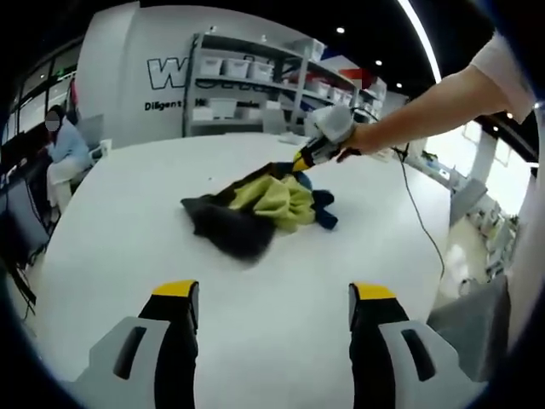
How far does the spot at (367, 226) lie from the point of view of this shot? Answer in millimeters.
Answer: about 407 millimeters
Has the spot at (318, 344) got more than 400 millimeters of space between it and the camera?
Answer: no
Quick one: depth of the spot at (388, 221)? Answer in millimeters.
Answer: about 443 millimeters
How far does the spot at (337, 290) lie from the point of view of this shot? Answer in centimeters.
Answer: about 24.4 centimeters
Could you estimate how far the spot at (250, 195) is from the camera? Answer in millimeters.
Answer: about 346 millimeters
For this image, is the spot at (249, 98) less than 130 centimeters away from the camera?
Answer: no
